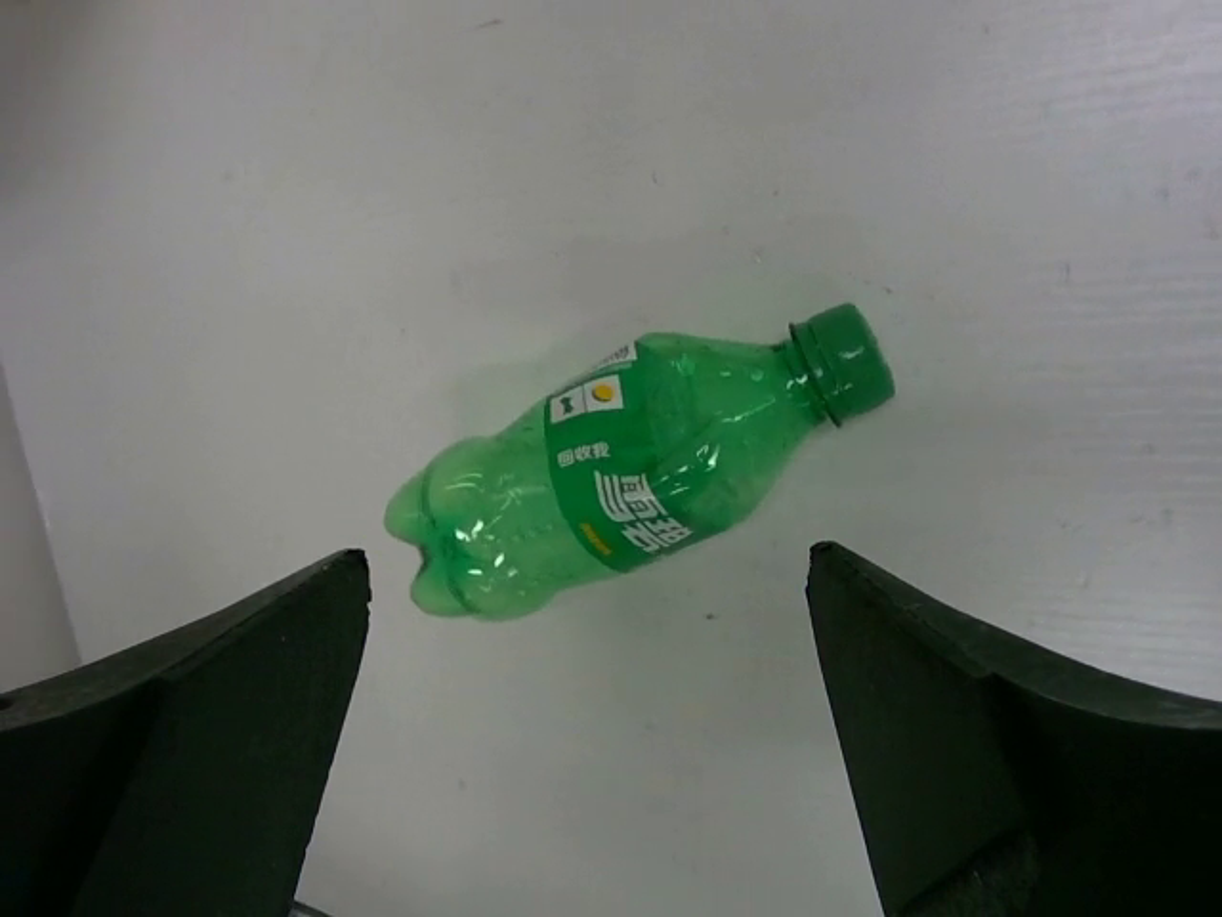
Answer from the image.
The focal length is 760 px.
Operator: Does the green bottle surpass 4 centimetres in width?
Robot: yes
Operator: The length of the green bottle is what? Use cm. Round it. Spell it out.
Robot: fifteen centimetres
